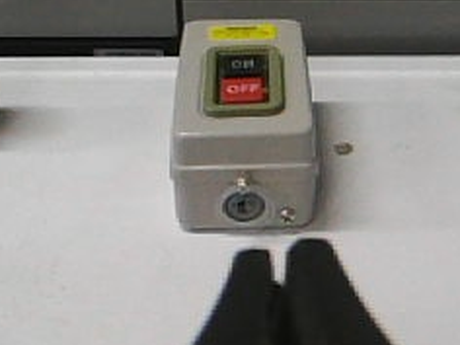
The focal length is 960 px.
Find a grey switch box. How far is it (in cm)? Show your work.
Location: (244, 164)
Edge pixels: (172, 124), (314, 124)
Size in pixels = 314 - 172 = 142 px
Physical size: about 5.6 cm
Depth = focal length * physical size / size in pixels = 960 * 5.6 / 142 = 37.9 cm
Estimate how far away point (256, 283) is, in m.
0.10
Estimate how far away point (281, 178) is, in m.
0.38
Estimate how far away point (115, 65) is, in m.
0.52
